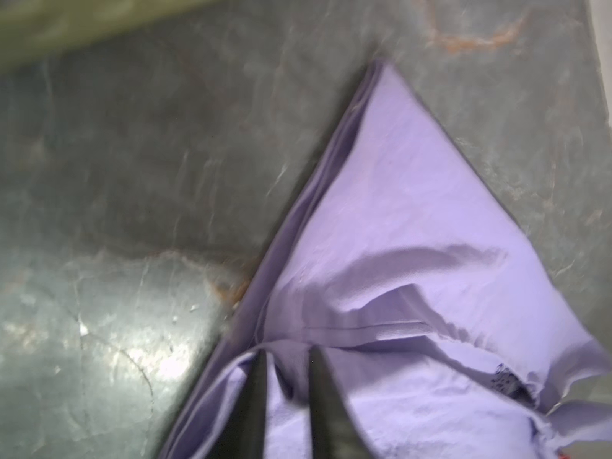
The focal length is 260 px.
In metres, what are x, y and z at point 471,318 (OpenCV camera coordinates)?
(0.123, 0.062, 0.206)

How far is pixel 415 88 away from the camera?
0.436ft

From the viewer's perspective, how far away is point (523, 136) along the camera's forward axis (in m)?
0.196

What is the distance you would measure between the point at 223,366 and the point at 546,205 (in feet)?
0.974

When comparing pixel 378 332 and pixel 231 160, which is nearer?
pixel 231 160

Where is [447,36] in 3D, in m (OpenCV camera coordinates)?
(0.073, -0.094, 0.135)

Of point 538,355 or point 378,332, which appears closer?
point 378,332

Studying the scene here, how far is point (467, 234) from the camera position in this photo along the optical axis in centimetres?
17.6

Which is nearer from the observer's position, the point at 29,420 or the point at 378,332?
the point at 29,420

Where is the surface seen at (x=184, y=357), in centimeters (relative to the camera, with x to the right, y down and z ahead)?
(-5.4, 5.3, 11.3)

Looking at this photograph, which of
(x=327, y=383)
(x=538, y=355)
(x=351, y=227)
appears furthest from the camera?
(x=538, y=355)

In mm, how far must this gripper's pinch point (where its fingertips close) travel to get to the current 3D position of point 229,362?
37

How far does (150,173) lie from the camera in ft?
0.282

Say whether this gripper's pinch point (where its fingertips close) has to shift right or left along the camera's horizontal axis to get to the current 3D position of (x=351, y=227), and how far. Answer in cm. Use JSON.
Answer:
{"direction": "right", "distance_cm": 2.9}

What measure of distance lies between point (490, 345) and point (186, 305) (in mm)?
246

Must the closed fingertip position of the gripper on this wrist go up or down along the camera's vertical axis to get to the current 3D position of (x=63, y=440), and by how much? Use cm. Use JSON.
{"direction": "down", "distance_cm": 3.0}

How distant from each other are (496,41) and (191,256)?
201 millimetres

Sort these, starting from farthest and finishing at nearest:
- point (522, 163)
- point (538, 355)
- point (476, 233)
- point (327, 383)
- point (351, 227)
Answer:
point (538, 355)
point (522, 163)
point (476, 233)
point (351, 227)
point (327, 383)

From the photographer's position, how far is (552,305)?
0.295 meters

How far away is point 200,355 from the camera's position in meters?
0.116

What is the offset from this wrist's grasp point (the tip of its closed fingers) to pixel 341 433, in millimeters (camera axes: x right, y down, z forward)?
(16, -4, -35)

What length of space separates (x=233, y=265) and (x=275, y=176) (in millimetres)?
41

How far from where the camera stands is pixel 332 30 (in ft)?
0.340

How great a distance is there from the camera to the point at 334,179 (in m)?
0.117

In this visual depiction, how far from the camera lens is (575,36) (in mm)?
194

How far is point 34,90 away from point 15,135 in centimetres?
1.3

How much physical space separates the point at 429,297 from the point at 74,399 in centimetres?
18.2
